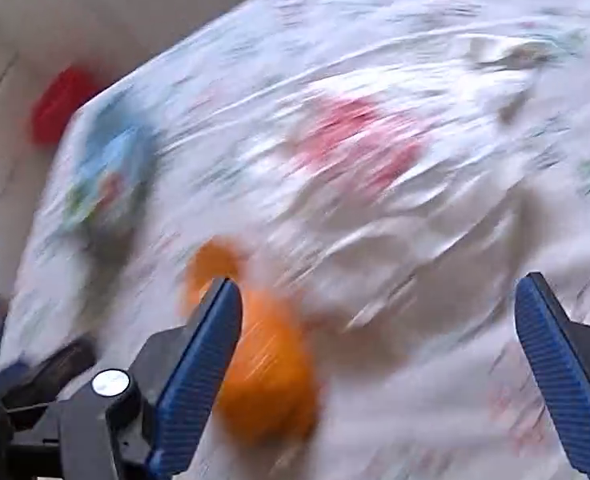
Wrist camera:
### distance camera point (290, 332)
The estimated depth of point (290, 332) from the camera is 201 millimetres.

### how far point (290, 332) from point (407, 20)
From point (290, 332) to point (407, 20) it is 208 millimetres.

### In terms of distance from the camera, by what margin does point (106, 34) exceed point (309, 302)?
The depth offset of point (106, 34) relative to point (309, 302) is 1145 millimetres.

